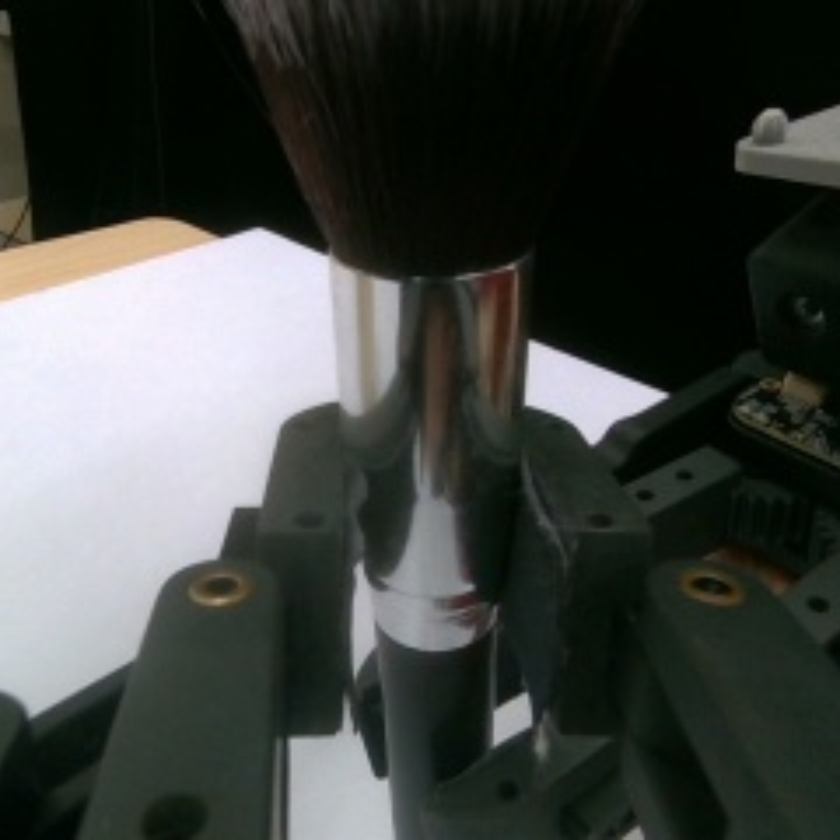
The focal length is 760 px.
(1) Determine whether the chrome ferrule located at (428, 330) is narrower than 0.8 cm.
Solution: no
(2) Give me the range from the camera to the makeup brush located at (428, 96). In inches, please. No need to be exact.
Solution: 2 in
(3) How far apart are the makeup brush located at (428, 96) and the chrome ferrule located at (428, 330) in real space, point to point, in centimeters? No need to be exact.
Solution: 2 cm
